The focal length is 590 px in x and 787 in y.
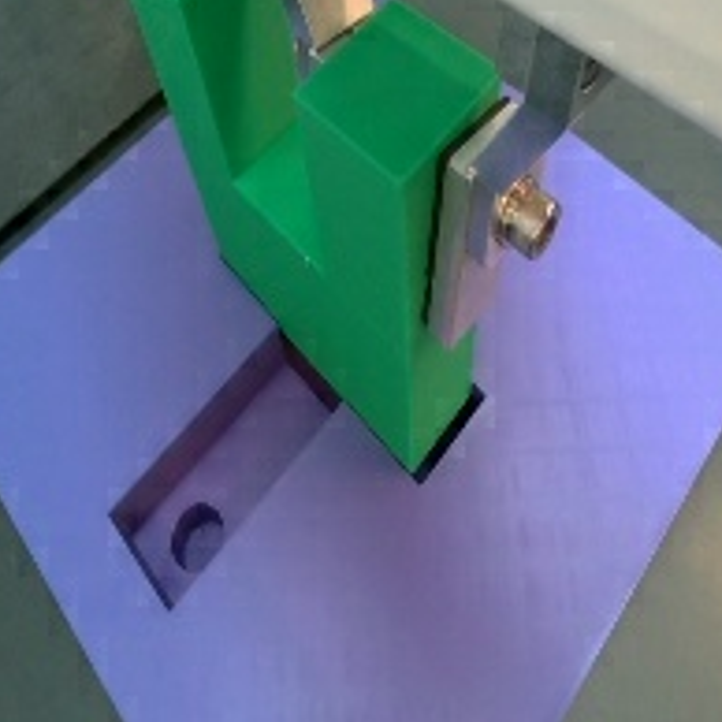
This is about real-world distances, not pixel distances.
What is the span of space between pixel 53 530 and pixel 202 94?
0.114 metres

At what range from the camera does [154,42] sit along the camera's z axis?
161 mm

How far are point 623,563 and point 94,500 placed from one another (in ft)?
0.551

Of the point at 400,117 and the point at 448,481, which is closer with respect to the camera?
the point at 400,117

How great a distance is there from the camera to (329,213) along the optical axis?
0.133 metres

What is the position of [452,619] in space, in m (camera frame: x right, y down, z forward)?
(0.027, 0.057, 0.171)

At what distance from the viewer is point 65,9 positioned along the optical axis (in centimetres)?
30.6

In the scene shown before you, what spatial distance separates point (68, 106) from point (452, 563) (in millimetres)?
272

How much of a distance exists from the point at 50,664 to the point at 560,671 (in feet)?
0.613

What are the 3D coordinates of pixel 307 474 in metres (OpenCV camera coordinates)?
(-0.018, 0.028, 0.191)

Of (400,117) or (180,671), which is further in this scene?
(180,671)

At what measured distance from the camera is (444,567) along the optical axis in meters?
0.177

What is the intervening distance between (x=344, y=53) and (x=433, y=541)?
110 millimetres

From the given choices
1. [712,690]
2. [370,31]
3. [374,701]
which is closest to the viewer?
[370,31]

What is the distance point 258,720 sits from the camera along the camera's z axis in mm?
162

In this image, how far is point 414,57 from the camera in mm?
118

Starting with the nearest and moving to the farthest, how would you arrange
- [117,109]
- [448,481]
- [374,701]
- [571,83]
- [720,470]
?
[571,83]
[374,701]
[448,481]
[720,470]
[117,109]

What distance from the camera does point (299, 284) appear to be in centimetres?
17.2

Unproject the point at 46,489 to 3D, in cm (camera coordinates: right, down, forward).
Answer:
(-10.4, 3.2, 19.2)

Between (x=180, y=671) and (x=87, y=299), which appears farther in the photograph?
(x=87, y=299)

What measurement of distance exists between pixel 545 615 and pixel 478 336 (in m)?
0.074

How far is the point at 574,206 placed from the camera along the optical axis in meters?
0.228

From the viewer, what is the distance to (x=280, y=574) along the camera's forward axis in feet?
0.585
